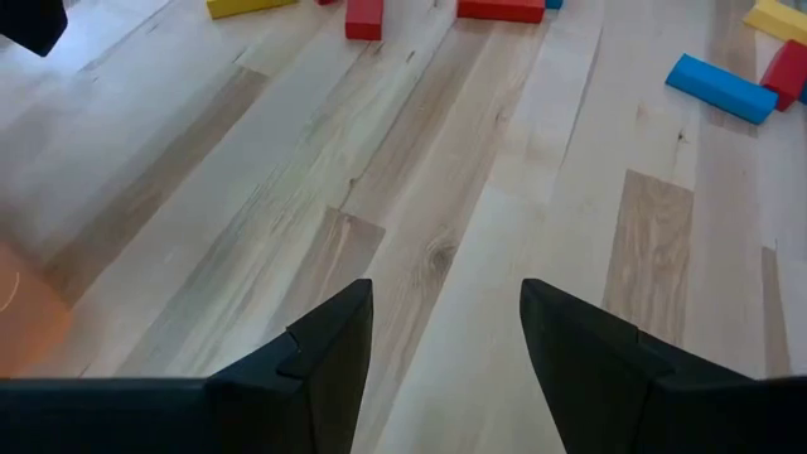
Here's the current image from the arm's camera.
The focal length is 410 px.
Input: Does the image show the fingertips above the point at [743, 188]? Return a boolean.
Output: False.
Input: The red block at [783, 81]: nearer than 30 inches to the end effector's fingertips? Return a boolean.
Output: true
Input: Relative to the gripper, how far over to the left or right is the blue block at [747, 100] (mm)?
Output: Maybe 245 millimetres right.
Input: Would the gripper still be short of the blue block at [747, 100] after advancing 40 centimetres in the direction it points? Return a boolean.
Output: false
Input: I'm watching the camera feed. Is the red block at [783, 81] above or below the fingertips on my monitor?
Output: In the photo, the red block at [783, 81] is above the fingertips.
